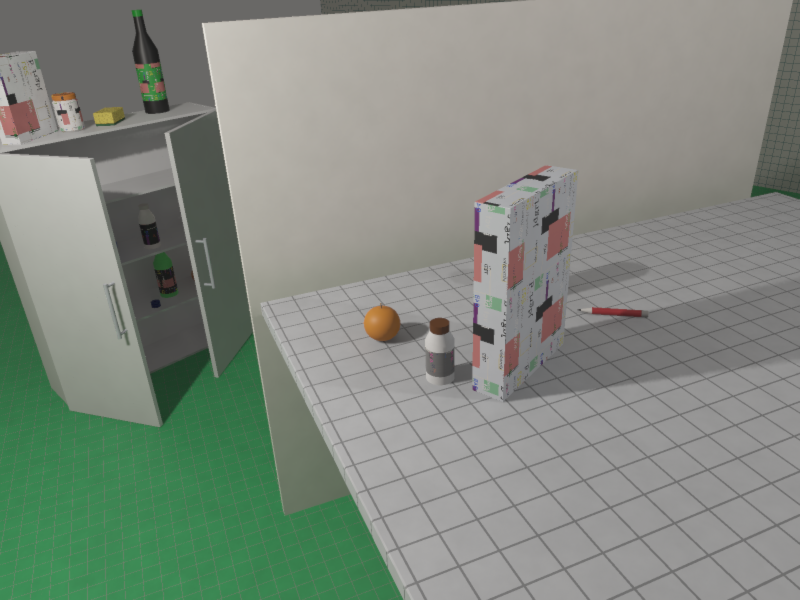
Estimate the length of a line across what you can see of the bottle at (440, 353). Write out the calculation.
True span ≈ 10.5 cm
Endpoints: (440, 318), (440, 384)
Apparent span = 384 − 318 = 66 px
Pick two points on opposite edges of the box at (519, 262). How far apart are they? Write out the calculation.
True span ≈ 32.2 cm
Endpoints: (508, 396), (527, 175)
Apparent span = √((527 − 508)² + (396 − 175)²) = 222 px
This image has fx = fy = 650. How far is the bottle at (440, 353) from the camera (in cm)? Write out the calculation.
Distance = focal length × true span ÷ apparent span = 650 × 10.5 ÷ 66 = 103.4 cm
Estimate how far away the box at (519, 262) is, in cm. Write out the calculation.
Distance = focal length × true span ÷ apparent span = 650 × 32.2 ÷ 222 = 94.3 cm
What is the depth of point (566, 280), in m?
1.03
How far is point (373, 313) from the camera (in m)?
1.10
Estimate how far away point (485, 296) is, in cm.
90.2
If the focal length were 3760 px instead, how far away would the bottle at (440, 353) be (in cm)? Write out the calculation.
Distance = focal length × true span ÷ apparent span = 3760 × 10.5 ÷ 66 = 598.2 cm
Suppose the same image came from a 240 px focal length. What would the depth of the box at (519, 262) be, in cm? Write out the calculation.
Distance = focal length × true span ÷ apparent span = 240 × 32.2 ÷ 222 = 34.8 cm
